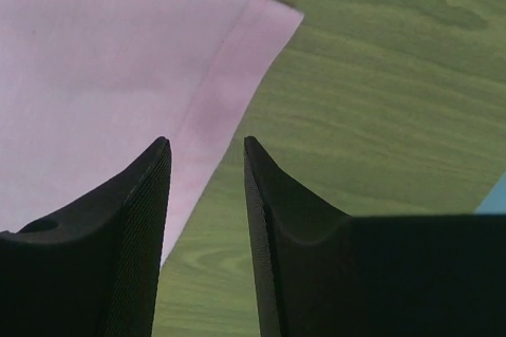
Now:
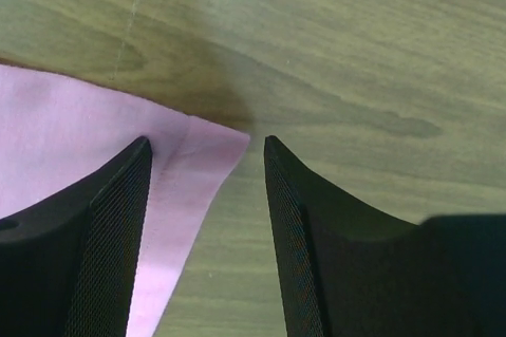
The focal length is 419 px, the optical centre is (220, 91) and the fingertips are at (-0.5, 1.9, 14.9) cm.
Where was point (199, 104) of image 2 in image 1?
out of view
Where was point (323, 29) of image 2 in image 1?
out of view
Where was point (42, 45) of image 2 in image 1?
out of view
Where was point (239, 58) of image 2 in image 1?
out of view
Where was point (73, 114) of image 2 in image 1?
out of view
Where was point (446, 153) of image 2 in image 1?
[489, 49]
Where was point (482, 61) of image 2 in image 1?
out of view
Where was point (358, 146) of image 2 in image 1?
[405, 31]
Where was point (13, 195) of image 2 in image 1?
[86, 51]
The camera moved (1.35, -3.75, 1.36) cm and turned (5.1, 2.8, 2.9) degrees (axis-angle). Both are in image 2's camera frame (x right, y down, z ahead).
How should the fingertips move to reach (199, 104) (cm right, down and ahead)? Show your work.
Match in image 1: out of view, so can't triangulate
Depth by eye ≈ 15.3 cm
Right of the camera = (x − centre x) × depth / focal length = (199 − 220) × 15.3 / 419 = -0.8 cm
Down from the camera = (y − centre y) × depth / focal length = (104 − 91) × 15.3 / 419 = 0.5 cm
Offset = (right, down, depth) − fingertips = (-0.8, 0.5, 15.3) − (-0.5, 1.9, 14.9) = (-0.3, -1.4, 0.4) cm
Between the fingers? maybe
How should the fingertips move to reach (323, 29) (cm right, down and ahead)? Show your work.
Match in image 1: out of view, so can't triangulate
Depth by eye ≈ 15.5 cm
Right of the camera = (x − centre x) × depth / focal length = (323 − 220) × 15.5 / 419 = 3.8 cm
Down from the camera = (y − centre y) × depth / focal length = (29 − 91) × 15.5 / 419 = -2.3 cm
Offset = (right, down, depth) − fingertips = (3.8, -2.3, 15.5) − (-0.5, 1.9, 14.9) = (4.3, -4.2, 0.6) cm
Between the fingers? no
